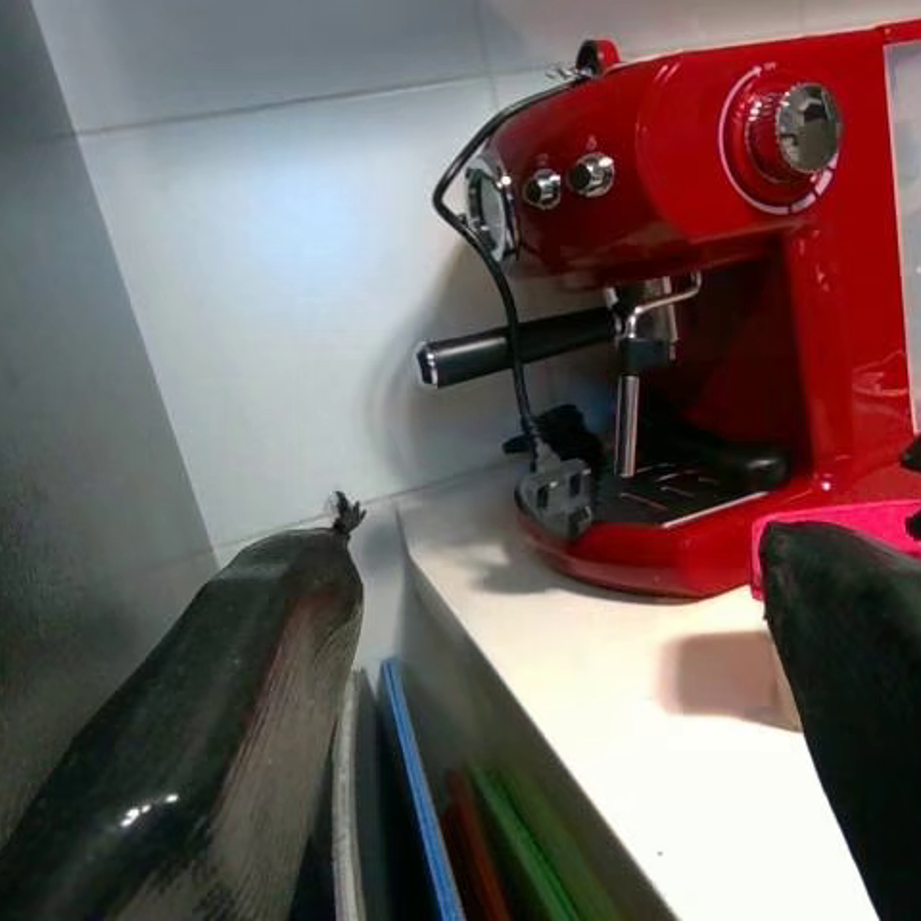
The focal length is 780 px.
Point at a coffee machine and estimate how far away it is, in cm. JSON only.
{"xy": [741, 200], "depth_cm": 40.2}
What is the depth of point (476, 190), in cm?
46.9
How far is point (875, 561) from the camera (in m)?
0.080
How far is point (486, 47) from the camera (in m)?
0.590
